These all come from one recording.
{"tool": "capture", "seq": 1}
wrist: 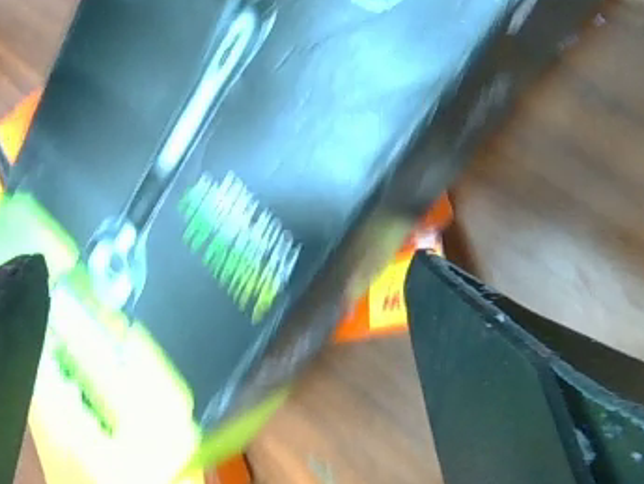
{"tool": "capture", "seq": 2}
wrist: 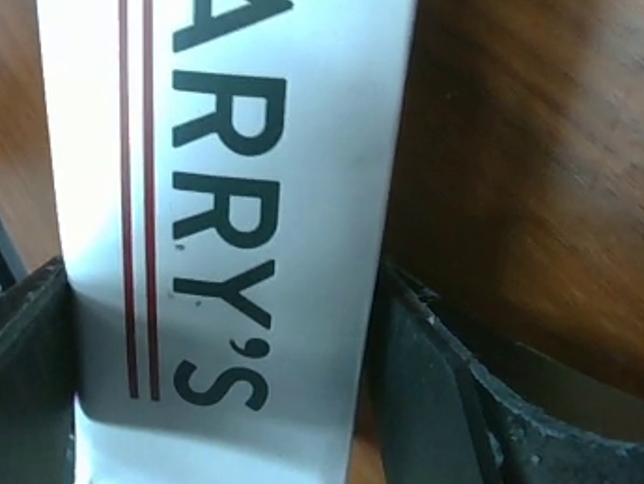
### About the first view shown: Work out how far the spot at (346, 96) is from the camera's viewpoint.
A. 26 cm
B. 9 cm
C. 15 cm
C

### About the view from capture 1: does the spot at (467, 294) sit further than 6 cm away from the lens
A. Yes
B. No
A

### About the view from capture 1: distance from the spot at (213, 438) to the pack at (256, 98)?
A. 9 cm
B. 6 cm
A

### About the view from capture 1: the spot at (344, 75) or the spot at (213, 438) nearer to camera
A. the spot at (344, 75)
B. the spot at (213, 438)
A

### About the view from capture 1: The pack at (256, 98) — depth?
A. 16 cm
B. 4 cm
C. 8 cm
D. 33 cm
A

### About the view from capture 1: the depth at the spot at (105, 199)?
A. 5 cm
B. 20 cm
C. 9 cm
B

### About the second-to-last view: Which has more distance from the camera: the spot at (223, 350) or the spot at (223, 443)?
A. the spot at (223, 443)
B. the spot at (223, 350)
A

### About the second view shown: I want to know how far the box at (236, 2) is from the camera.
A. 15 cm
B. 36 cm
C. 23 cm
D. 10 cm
D

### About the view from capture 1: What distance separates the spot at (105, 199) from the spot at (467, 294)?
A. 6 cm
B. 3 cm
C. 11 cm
C

